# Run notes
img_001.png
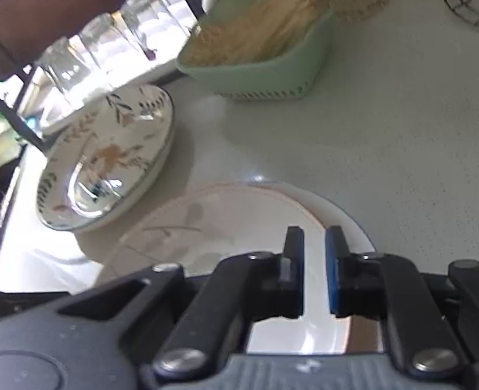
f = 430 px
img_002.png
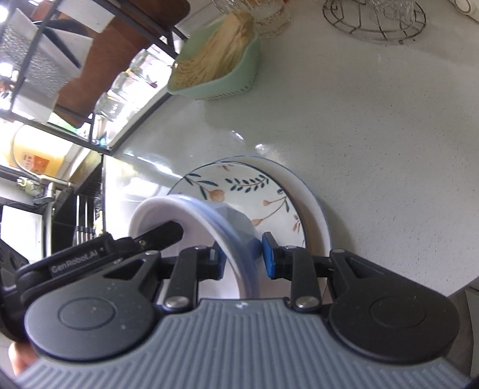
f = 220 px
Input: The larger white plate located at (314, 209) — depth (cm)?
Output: The larger white plate located at (314, 209) sits about 18.0 centimetres away.
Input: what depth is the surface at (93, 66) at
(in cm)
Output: Somewhere near 32.5 centimetres.
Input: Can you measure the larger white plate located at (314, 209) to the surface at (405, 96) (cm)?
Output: Close to 17.0 centimetres.
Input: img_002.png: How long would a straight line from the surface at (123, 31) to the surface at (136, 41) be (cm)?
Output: About 3.8 centimetres, straight-line.
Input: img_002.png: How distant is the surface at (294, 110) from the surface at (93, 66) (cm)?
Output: Roughly 40.6 centimetres.
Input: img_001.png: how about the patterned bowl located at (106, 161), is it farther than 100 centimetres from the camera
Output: No.
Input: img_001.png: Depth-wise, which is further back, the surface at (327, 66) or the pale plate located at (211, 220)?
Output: I think the surface at (327, 66).
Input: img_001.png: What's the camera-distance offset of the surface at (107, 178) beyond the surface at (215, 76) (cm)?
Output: Estimated 7.1 centimetres.
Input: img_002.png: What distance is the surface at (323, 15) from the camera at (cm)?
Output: About 25.9 centimetres from the camera.
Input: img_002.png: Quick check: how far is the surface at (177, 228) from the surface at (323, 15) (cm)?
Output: Somewhere around 36.7 centimetres.
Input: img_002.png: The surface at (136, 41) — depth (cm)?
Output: 32.5 centimetres.
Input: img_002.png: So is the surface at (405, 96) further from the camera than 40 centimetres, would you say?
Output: No.
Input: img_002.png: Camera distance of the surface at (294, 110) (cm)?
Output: Looks like 25.1 centimetres.
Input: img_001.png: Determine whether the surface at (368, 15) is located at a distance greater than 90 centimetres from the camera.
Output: No.
